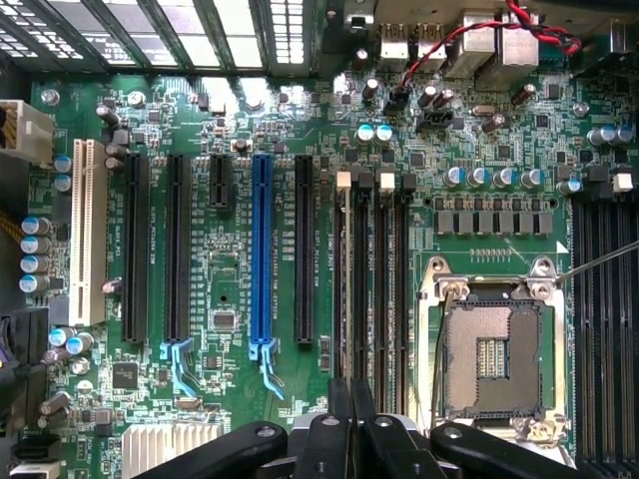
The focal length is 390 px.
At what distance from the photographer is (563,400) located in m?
0.199

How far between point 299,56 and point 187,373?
161 millimetres

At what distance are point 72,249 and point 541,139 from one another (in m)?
0.238

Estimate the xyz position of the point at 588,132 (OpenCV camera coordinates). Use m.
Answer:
(0.142, -0.059, 0.205)

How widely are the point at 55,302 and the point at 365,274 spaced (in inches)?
5.99

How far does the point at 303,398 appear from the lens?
0.637 feet

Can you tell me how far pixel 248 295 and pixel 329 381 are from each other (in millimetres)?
68

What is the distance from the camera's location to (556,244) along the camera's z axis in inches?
7.96

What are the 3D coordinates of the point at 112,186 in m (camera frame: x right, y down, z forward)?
(-0.102, -0.029, 0.193)

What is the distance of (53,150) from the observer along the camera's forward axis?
0.628 feet

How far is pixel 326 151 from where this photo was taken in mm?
200

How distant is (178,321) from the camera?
0.615 ft

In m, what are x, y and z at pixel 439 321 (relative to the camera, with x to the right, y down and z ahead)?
(0.061, 0.039, 0.197)

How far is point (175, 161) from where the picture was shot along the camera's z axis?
0.617 feet

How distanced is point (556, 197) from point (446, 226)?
63mm

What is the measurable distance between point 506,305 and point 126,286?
0.615ft

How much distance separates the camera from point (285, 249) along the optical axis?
0.645 ft

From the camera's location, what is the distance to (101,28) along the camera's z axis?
161 mm
